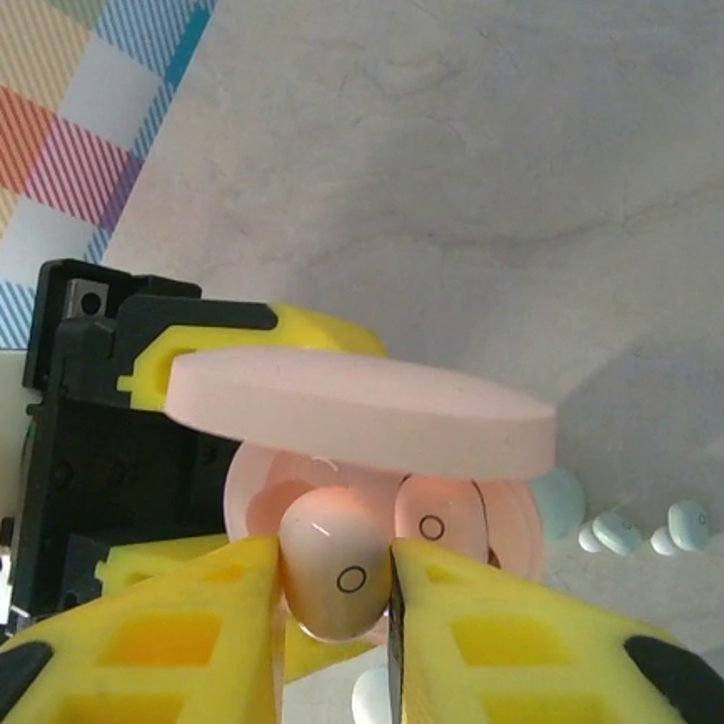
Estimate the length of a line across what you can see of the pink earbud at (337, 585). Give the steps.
True span ~ 2.0 cm
Opposite edges: (330, 487), (342, 640)
Apparent span = sqrt((342 - 330)**2 + (640 - 487)**2) = 153 px
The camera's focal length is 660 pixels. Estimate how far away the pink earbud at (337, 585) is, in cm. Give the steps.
Depth = focal length * true span / apparent span = 660 * 2.0 / 153 = 8.6 cm
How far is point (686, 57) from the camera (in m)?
0.349
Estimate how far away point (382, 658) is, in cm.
37.1
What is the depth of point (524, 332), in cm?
36.8
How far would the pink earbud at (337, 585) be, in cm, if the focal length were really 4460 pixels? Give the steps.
Depth = focal length * true span / apparent span = 4460 * 2.0 / 153 = 58.3 cm
